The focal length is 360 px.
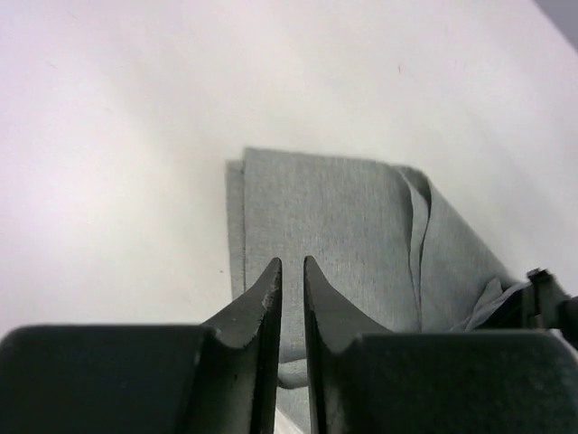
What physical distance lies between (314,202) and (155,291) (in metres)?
0.16

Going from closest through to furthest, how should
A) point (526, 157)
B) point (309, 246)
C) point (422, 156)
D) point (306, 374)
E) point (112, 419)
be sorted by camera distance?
point (112, 419), point (306, 374), point (309, 246), point (422, 156), point (526, 157)

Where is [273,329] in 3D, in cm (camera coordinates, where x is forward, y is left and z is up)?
(10.2, 0.6, -3.2)

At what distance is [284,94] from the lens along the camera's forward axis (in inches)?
14.68

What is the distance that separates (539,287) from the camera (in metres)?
0.27

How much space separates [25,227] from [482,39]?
0.57m

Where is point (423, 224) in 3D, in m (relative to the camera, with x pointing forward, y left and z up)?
(0.369, -0.135, -0.006)

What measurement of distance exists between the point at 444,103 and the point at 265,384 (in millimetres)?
434

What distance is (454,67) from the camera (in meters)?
0.45

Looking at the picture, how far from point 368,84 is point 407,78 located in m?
0.06

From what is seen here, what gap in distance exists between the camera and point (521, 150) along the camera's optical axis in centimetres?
44.0

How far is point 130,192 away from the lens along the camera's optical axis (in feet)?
1.01

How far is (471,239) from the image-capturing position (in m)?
0.38

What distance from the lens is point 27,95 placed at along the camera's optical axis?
0.31m

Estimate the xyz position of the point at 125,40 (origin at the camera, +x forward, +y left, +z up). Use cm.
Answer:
(34.5, 16.6, 17.5)

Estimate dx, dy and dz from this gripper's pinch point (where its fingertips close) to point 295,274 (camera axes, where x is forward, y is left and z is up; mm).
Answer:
(169, -3, -31)

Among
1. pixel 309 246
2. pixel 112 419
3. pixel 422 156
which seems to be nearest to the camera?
pixel 112 419

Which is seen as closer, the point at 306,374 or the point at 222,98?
the point at 306,374

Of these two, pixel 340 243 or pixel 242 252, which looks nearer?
pixel 242 252

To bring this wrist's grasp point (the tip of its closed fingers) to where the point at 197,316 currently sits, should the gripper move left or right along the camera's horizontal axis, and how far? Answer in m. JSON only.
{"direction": "left", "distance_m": 0.078}

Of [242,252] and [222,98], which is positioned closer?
[242,252]

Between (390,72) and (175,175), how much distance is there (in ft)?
0.91

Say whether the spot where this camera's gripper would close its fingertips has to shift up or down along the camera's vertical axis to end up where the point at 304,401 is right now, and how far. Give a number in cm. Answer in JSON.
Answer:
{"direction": "down", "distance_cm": 13.5}

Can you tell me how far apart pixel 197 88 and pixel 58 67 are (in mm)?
124

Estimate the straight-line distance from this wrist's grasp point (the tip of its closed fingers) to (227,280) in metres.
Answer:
0.17

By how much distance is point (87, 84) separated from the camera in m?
0.32

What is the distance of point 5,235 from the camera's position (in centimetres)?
27.3
